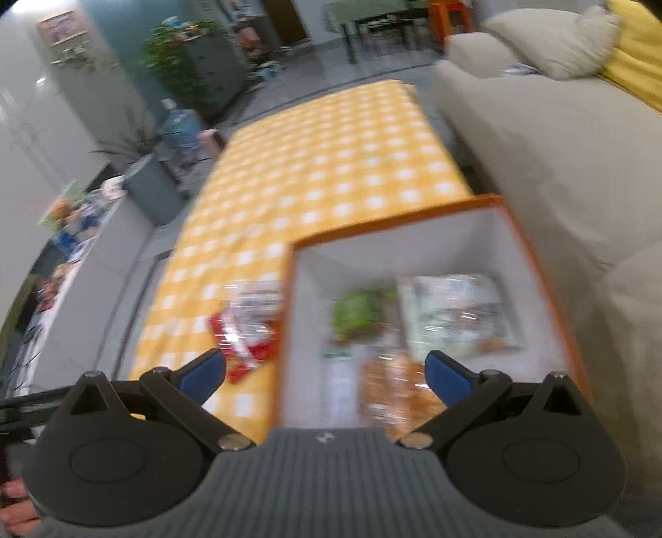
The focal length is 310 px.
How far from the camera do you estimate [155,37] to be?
190.8 cm

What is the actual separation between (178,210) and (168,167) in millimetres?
441

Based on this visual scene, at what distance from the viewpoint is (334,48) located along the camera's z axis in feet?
11.57

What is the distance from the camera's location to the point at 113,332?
48.26 inches

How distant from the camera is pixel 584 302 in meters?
0.36

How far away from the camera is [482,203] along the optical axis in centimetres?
24.8

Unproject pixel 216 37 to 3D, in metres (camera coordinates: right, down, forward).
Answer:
(-1.300, -2.812, 2.648)

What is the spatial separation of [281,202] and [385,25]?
3680mm

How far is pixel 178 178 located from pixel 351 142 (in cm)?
193.6

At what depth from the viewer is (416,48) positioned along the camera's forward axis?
246.6cm

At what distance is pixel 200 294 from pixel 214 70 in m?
3.23

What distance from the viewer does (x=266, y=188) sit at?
0.61 m

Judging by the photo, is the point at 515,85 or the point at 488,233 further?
the point at 515,85

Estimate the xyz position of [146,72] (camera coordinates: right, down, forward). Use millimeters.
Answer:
(-1598, -1817, 1941)

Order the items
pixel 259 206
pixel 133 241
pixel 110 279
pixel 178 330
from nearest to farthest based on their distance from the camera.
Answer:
pixel 178 330 < pixel 259 206 < pixel 110 279 < pixel 133 241

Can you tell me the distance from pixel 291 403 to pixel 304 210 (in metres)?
0.35

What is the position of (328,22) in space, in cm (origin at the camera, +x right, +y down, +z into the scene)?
(0.3, -250.2, 227.0)

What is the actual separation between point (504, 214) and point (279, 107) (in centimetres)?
263.6

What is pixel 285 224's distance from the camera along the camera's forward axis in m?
0.51

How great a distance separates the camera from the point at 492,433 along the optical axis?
0.178ft

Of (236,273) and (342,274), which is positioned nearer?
(342,274)

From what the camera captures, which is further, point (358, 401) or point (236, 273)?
point (236, 273)

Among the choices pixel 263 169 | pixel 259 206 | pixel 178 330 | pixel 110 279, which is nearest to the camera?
pixel 178 330
